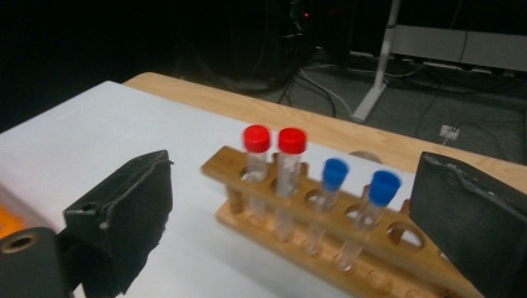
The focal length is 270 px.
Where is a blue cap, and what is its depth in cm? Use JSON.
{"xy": [384, 185], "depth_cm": 15.7}
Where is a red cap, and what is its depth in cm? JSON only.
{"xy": [256, 135], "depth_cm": 19.1}
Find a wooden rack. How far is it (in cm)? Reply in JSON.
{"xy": [412, 268], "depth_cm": 16.6}
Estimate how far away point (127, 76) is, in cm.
134.6
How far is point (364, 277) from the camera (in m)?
0.224
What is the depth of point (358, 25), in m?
1.915
